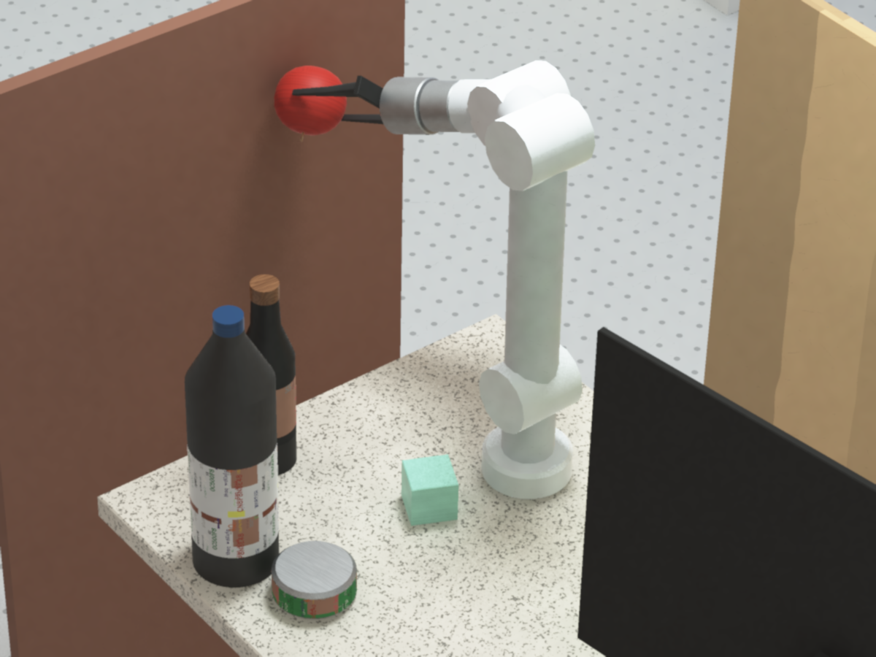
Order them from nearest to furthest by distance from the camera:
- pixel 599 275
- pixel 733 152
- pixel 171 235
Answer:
pixel 171 235 < pixel 733 152 < pixel 599 275

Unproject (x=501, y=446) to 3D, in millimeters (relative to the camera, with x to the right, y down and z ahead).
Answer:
(67, 123, 3069)

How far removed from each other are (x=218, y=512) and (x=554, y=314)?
0.39 m

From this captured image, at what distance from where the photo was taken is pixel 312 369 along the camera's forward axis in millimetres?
3460

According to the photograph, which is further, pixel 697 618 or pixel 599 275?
pixel 599 275

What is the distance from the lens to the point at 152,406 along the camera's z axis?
332.1 centimetres

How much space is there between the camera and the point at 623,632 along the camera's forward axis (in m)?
2.68

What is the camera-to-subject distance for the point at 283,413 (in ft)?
9.96

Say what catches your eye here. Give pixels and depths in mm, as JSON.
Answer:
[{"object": "cube", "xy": [429, 490], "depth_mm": 2999}, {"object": "bottle", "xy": [232, 456], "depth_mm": 2841}]

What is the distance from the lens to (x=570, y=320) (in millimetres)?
4523

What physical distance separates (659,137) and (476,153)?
31.2cm

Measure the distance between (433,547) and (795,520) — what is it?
639 millimetres

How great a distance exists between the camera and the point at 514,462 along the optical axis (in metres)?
3.05

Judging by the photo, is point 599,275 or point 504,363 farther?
point 599,275

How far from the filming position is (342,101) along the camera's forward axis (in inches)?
123.78

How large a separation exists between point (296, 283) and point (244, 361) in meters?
0.57

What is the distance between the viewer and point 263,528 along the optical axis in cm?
291.4

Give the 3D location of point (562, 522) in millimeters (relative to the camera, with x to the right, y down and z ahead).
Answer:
(128, 200, 3033)
